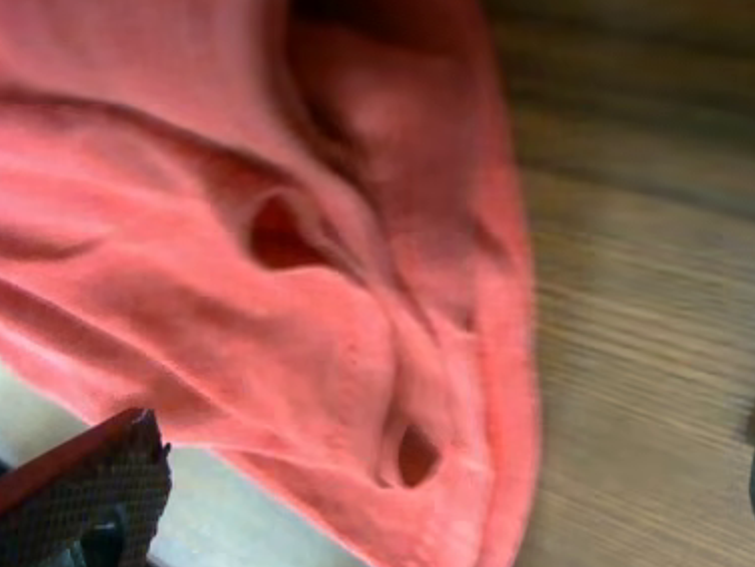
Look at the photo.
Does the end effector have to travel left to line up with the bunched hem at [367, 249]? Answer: yes
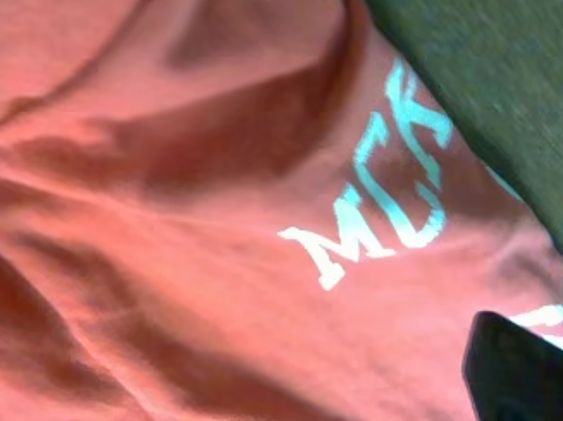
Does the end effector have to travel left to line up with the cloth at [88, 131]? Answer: yes
